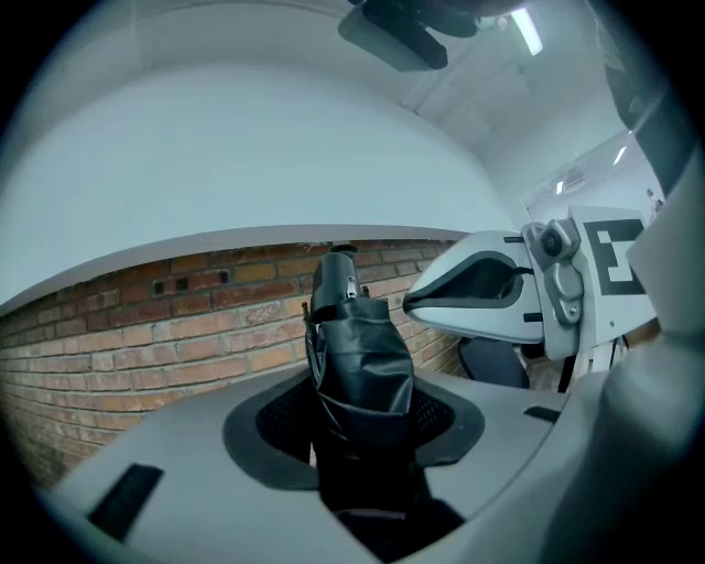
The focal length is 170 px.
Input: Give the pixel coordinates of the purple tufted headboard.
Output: I can't tell, because I don't see any purple tufted headboard.
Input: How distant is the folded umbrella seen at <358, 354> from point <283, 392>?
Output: 1.6in
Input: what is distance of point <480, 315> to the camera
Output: 3.6in
